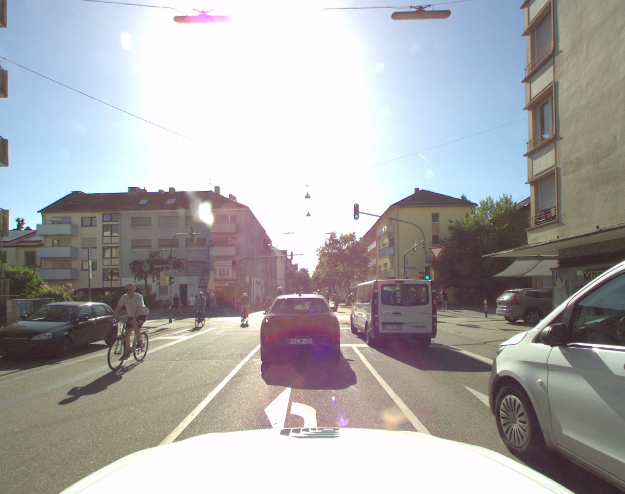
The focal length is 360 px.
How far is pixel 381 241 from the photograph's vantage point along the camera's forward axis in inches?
2135

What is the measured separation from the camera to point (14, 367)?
311 inches

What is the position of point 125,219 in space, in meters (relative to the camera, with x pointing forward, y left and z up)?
(45.64, 23.50, 3.23)

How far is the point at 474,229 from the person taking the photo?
37652 millimetres

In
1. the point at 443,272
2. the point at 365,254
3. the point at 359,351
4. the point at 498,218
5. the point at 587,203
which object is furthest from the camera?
the point at 365,254

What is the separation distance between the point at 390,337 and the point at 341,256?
137 ft

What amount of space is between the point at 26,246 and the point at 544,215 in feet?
176

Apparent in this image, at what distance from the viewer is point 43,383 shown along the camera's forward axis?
20.9ft

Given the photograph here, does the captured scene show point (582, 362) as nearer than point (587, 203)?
Yes

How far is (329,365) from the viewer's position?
24.2ft

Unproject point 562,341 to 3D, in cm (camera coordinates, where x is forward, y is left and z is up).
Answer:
(282, -195, -74)

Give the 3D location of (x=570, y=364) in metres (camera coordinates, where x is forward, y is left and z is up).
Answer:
(2.69, -1.94, -0.88)

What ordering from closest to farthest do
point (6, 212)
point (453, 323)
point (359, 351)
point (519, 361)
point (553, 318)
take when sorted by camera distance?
point (553, 318), point (519, 361), point (359, 351), point (6, 212), point (453, 323)

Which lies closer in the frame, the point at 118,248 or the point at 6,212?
the point at 6,212

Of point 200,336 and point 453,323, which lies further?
point 453,323

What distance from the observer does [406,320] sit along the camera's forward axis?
988 centimetres

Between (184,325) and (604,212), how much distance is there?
1780 cm

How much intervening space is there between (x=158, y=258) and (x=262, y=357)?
35.2 meters

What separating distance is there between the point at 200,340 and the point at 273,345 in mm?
5895

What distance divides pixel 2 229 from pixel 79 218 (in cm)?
3610

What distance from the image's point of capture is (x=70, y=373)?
7074 millimetres

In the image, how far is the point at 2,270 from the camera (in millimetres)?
14062

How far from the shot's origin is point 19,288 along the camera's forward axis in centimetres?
1491
